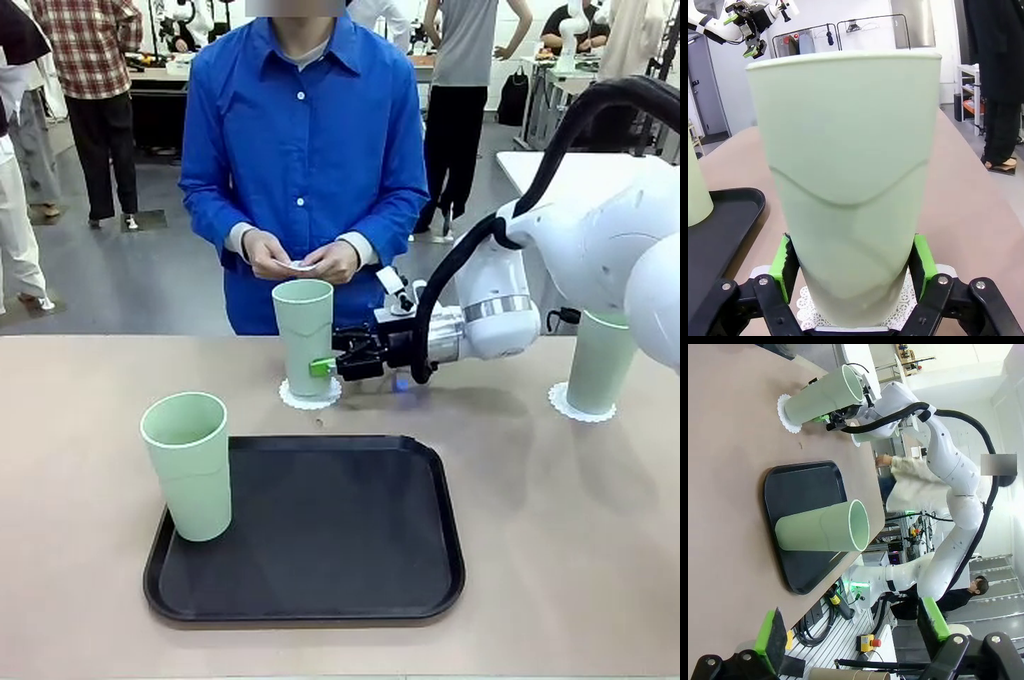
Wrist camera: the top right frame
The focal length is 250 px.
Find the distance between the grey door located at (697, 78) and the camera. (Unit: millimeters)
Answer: approx. 4081 mm
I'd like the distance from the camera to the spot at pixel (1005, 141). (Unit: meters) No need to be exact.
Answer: approx. 1.78 m
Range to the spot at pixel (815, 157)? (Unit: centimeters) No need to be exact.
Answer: approx. 7 cm
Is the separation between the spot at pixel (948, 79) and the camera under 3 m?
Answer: no
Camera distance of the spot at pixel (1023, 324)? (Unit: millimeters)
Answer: approx. 124 mm
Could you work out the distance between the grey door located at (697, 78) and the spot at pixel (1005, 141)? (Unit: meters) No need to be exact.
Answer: approx. 5.11 m
